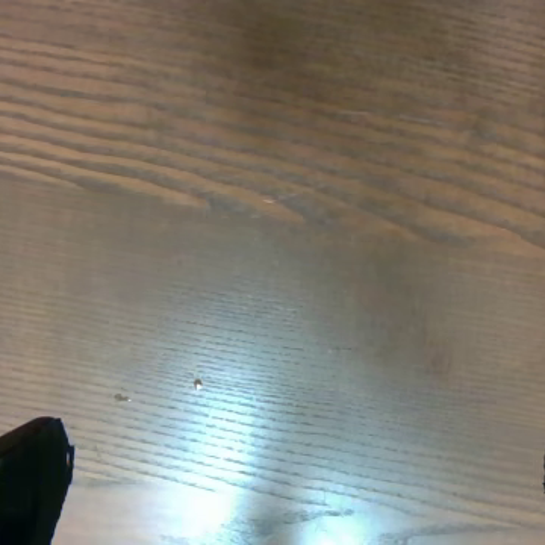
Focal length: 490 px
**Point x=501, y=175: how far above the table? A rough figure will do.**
0in

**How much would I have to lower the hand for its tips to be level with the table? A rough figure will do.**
8in

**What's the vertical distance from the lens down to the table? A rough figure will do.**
12in

